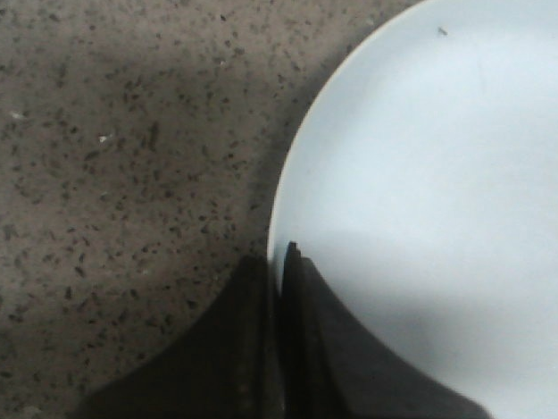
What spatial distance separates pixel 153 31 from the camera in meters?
0.135

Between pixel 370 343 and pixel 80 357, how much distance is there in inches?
3.29

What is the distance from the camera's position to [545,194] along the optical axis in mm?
161

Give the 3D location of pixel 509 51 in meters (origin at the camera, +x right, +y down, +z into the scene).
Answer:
(0.085, -0.058, 0.161)

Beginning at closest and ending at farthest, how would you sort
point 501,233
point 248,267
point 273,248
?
point 248,267 < point 273,248 < point 501,233

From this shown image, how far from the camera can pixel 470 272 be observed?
0.153m

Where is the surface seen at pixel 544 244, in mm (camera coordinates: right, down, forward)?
(95, 12, 158)

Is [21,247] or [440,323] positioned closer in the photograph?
[21,247]

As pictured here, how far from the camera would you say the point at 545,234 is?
159 mm

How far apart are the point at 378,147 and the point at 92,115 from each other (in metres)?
0.093

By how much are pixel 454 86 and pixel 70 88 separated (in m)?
0.129

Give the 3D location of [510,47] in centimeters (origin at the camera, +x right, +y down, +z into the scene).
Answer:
(8.5, -6.0, 16.1)

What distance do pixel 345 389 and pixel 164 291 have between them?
77 mm

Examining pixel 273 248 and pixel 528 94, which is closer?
pixel 273 248

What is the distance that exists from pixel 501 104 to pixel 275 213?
9.6 centimetres

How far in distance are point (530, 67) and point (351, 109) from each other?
0.239ft

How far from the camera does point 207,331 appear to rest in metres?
0.082

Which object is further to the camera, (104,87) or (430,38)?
(430,38)

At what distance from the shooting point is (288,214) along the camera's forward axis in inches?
5.54

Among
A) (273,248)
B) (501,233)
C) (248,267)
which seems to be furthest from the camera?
(501,233)

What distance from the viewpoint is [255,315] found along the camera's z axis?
89mm

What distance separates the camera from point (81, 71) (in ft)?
0.427

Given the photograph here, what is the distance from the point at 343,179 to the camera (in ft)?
0.484
